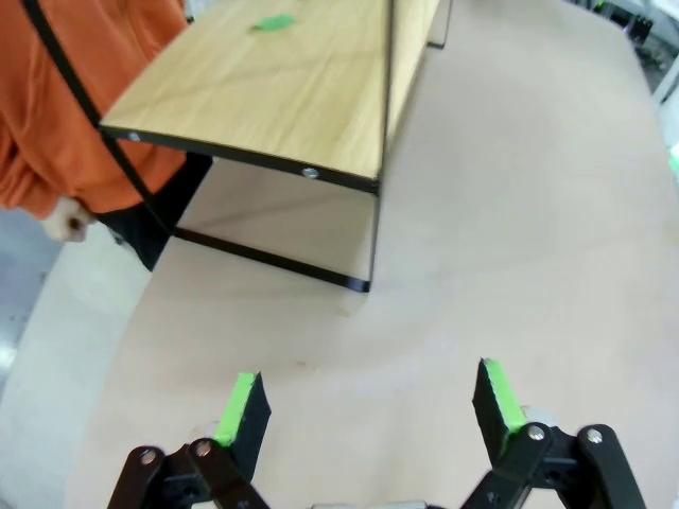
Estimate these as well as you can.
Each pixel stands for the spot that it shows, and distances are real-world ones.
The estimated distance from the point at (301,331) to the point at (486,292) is 171 mm.
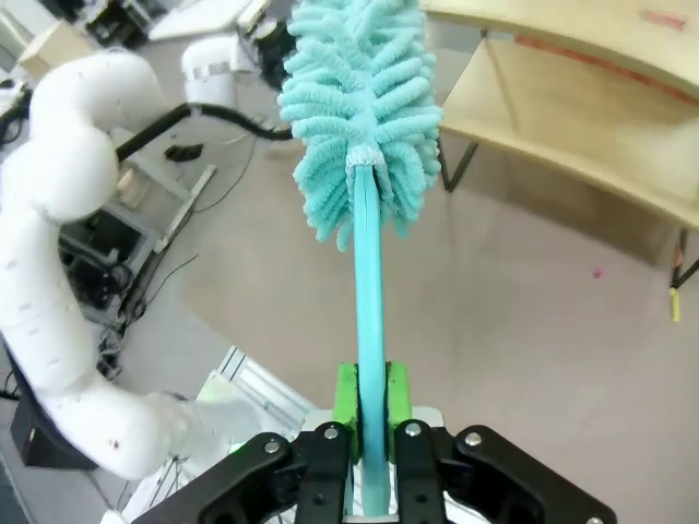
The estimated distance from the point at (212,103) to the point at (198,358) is 1239 mm.
